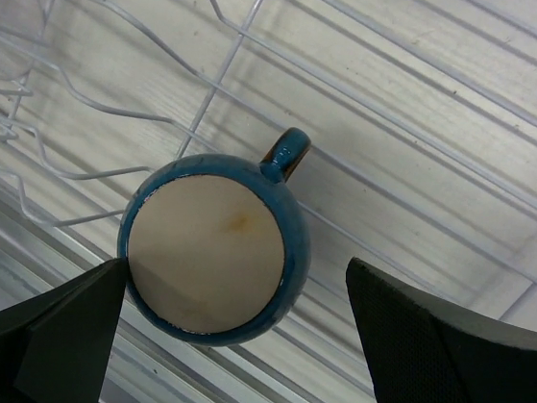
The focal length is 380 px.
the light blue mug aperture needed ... 77 millimeters
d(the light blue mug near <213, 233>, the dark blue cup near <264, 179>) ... 30 millimeters
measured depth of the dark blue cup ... 152 millimeters
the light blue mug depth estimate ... 146 millimeters
